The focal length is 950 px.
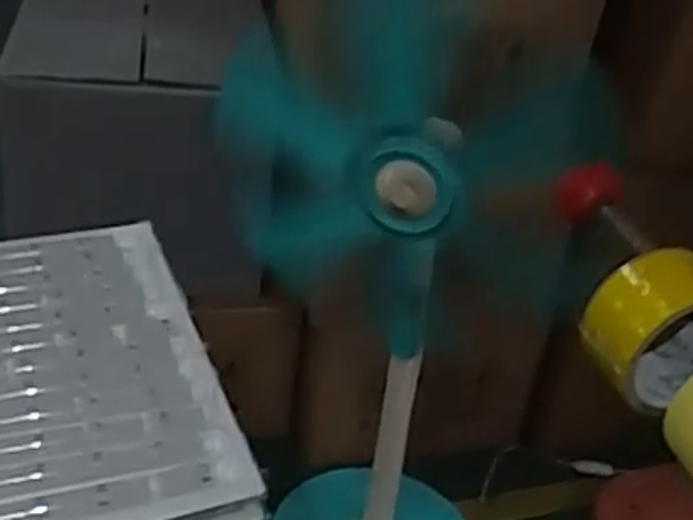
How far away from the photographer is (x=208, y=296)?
51.94 inches

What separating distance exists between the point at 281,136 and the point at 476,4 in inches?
10.59

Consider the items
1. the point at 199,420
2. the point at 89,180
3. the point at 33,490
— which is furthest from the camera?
the point at 89,180

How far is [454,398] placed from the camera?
137.6cm

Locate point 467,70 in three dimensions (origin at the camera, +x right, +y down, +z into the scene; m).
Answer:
(0.138, -0.216, 1.100)

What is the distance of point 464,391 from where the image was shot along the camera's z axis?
4.503 ft

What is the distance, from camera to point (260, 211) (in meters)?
1.182

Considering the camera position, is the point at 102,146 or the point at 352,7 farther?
the point at 102,146

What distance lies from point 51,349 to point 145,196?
0.628 m

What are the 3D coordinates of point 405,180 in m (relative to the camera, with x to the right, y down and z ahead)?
(0.054, -0.073, 0.889)

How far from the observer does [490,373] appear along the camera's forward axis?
53.49 inches

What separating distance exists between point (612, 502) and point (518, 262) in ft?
1.438

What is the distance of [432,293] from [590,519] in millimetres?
433

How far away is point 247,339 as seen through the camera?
137.2cm

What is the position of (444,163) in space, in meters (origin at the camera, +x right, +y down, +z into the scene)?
(0.092, -0.091, 0.910)

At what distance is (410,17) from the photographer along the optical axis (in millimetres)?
1013

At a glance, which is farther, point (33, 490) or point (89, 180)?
point (89, 180)

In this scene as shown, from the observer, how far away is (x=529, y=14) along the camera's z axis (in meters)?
1.127

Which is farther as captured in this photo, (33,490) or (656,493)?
(656,493)

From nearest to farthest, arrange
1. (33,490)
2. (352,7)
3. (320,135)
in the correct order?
1. (33,490)
2. (352,7)
3. (320,135)

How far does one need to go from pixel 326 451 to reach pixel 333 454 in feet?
0.039

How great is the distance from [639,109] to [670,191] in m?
0.156

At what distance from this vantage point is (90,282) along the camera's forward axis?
78.3 centimetres
